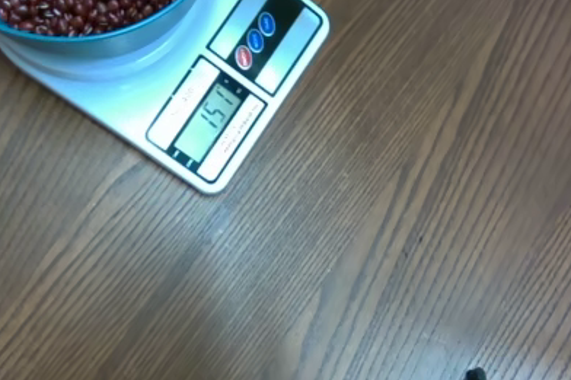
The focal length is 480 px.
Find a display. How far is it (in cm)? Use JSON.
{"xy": [210, 118], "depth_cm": 31.3}
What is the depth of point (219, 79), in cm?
31.3
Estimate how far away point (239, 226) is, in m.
0.328
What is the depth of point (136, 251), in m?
0.321
